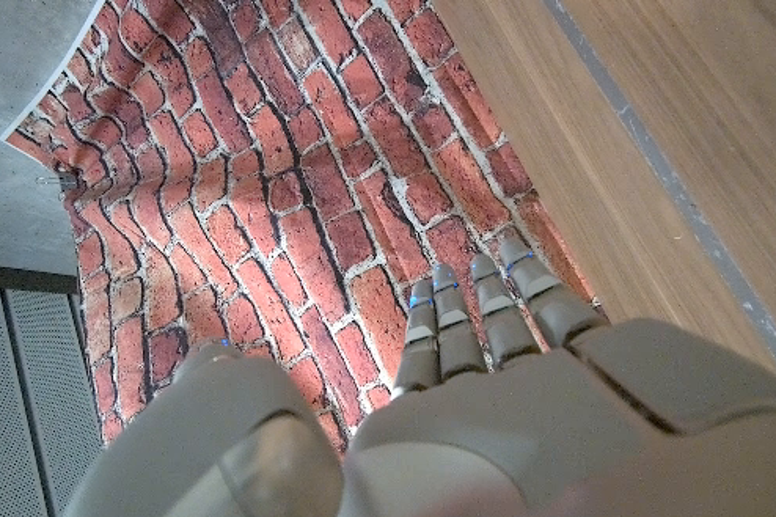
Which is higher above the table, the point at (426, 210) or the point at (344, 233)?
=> the point at (344, 233)
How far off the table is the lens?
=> 0.165 m
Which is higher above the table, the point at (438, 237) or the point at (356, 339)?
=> the point at (356, 339)
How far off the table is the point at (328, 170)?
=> 0.277 m
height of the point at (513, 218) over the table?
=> 0.049 m
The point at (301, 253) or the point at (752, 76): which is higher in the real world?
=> the point at (301, 253)
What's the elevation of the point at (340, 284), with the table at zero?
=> 0.320 m
